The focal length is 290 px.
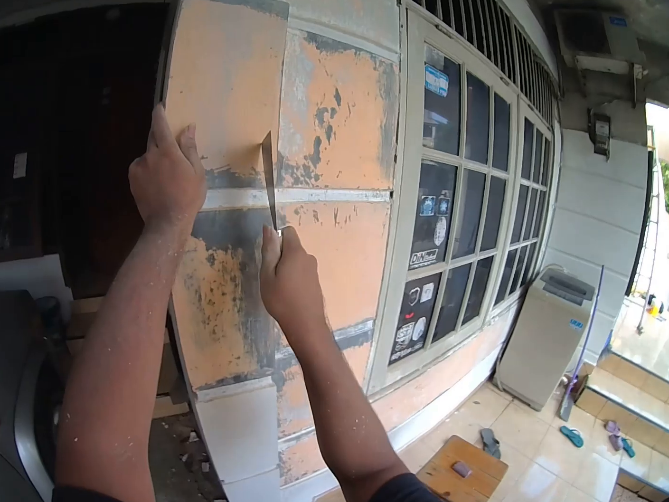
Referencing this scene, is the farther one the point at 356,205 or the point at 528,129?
the point at 528,129

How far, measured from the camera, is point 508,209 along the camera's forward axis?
1.14 meters

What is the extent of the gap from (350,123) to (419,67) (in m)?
0.30

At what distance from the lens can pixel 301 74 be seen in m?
0.44

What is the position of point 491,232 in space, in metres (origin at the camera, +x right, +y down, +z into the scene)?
(0.663, -0.077, 1.101)

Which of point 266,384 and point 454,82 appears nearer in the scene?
point 266,384

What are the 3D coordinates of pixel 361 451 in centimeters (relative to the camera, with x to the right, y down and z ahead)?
(4.0, 25.8, 31.0)

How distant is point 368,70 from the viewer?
514 mm

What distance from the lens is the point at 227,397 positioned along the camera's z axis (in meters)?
0.45

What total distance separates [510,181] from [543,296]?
86.6 cm

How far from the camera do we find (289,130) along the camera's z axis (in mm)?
460

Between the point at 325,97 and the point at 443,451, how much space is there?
3.771 feet

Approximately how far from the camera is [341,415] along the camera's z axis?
31.3 centimetres

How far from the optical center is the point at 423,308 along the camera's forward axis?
918 mm

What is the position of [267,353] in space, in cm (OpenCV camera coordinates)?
(-11.4, 17.9, 47.3)

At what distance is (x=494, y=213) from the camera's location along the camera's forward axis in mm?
1088

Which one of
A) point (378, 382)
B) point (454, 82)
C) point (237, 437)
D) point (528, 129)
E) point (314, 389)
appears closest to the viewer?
point (314, 389)

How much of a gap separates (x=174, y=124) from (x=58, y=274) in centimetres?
228.7

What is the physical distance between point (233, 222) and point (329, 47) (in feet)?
1.23

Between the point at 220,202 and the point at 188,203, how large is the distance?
2.88 inches

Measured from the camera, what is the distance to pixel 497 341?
1.69m

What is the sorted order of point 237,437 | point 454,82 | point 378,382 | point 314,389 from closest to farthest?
point 314,389 < point 237,437 < point 454,82 < point 378,382

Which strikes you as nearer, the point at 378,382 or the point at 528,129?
the point at 378,382
